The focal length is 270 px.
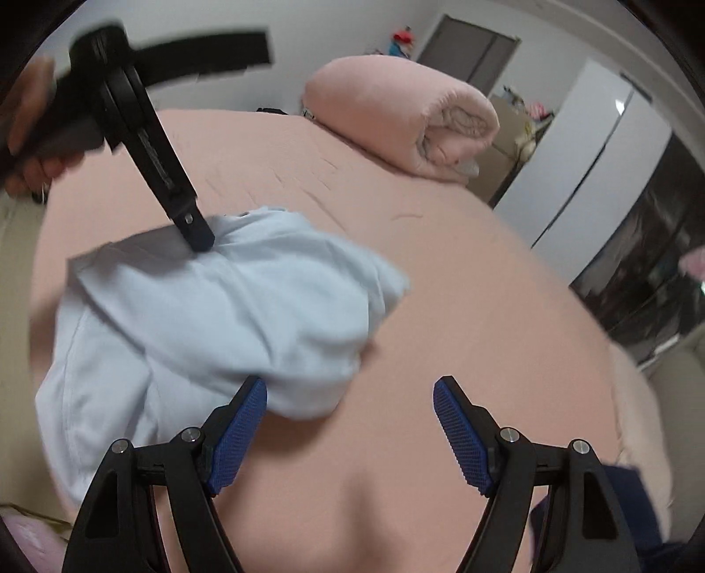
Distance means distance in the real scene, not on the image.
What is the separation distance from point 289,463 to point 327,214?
30.8cm

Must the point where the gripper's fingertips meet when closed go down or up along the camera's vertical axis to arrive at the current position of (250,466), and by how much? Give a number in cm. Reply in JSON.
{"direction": "down", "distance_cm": 6.6}

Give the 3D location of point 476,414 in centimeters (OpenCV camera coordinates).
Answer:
(4.4, 4.2, 8.6)

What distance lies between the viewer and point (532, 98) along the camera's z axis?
1200mm

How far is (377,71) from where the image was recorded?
1.902ft

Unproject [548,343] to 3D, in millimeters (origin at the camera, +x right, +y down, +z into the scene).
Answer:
(359, 83, 411)

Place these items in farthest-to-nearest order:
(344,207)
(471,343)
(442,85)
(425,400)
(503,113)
(503,113) > (442,85) > (344,207) > (471,343) > (425,400)

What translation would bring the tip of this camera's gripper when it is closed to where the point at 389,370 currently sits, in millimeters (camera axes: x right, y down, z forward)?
(30, 26, 103)

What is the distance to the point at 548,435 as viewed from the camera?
253 millimetres

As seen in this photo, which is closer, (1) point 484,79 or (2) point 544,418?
(2) point 544,418

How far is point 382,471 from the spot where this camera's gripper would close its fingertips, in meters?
0.10

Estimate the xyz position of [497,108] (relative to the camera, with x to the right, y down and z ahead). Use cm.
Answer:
(102.9, -136.7, 141.6)

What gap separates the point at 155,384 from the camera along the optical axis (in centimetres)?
10.4

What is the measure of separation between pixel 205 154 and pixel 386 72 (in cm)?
56.2

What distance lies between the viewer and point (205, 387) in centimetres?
11.5

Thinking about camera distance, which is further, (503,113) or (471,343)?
(503,113)

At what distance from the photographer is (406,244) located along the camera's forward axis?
15.76 inches

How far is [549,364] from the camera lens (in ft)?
1.19

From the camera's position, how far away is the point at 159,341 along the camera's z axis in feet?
0.36

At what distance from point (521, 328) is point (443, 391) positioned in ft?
1.23

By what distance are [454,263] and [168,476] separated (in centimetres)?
45.1

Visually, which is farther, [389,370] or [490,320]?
[490,320]

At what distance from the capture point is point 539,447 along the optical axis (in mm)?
67

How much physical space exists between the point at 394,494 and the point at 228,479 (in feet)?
0.46

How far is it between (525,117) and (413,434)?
2104 millimetres

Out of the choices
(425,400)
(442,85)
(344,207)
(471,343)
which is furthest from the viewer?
(442,85)

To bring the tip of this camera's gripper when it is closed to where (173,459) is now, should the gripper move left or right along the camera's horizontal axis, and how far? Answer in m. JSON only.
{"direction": "left", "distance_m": 0.054}
